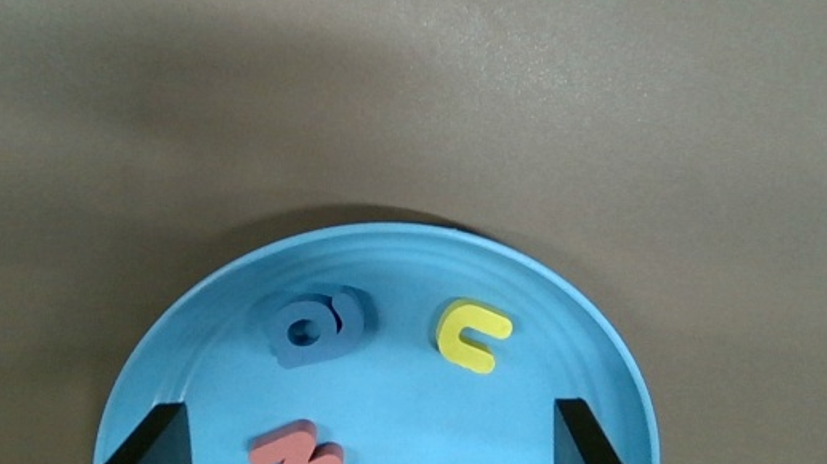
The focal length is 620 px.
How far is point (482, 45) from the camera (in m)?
0.21
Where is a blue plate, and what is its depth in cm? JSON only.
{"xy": [447, 445], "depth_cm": 23.3}
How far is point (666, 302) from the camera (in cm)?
23.0
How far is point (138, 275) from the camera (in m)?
0.22
